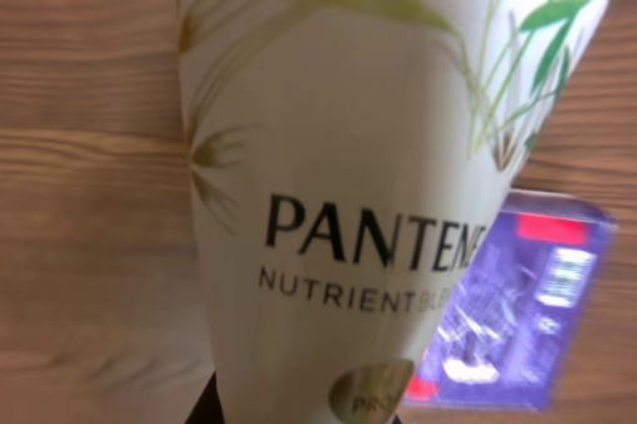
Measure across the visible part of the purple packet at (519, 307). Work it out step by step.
Actual size ≈ 12.9 cm
Endpoints: (472, 406), (573, 199)
Size in pixels = √((573 - 472)² + (406 - 199)²) = 230 px
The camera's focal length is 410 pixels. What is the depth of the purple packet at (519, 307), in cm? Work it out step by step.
Depth = focal length × actual size / size in pixels = 410 × 12.9 / 230 = 23.0 cm
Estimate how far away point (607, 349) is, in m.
0.286
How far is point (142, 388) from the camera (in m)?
0.299
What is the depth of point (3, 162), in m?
0.250
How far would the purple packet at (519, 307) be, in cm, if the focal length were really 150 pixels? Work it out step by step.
Depth = focal length × actual size / size in pixels = 150 × 12.9 / 230 = 8.4 cm
